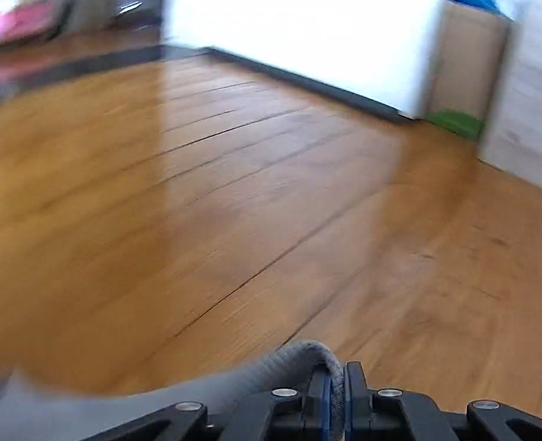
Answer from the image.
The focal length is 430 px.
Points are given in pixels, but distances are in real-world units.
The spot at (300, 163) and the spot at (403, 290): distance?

0.265 meters

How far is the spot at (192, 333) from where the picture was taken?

0.302 meters

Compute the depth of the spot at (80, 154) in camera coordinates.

0.554 meters

